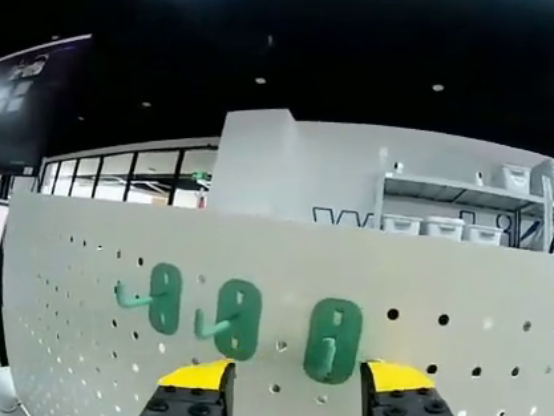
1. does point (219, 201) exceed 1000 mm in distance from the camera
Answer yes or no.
Yes
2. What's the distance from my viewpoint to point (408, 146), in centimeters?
Depth: 253.2 cm.
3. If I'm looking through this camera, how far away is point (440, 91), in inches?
Close to 84.7 in.
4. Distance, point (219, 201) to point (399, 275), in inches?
Just about 109.3 in.
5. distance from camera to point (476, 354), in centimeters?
Its depth is about 9.9 cm.
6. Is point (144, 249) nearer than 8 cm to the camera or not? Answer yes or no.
No
